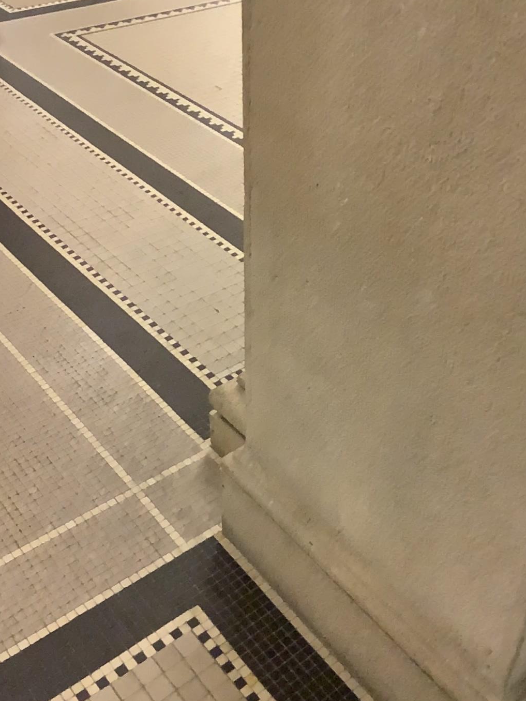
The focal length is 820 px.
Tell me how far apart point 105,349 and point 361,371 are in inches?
47.6

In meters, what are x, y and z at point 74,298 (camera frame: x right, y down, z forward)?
(-0.56, -0.15, 2.44)

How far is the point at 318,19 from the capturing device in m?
0.97

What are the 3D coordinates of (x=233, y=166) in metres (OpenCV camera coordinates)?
(-0.11, -0.69, 3.09)

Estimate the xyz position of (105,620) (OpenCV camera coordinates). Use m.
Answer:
(-0.31, 0.52, 1.60)

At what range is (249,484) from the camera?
160 cm

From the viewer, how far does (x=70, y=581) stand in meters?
1.67

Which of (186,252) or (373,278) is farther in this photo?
(186,252)

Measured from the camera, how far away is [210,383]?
6.79 ft

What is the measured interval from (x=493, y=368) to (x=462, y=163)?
0.25 meters

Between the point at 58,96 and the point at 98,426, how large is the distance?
84.5 inches

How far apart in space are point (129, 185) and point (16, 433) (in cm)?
128

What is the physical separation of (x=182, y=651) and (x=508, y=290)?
100 cm

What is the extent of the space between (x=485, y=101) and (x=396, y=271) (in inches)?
10.6

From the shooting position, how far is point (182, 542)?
1.74m

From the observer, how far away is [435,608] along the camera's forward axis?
1.26 meters

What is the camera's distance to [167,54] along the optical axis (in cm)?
406

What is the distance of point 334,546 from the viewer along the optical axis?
56.2 inches

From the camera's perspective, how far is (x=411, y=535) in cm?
124
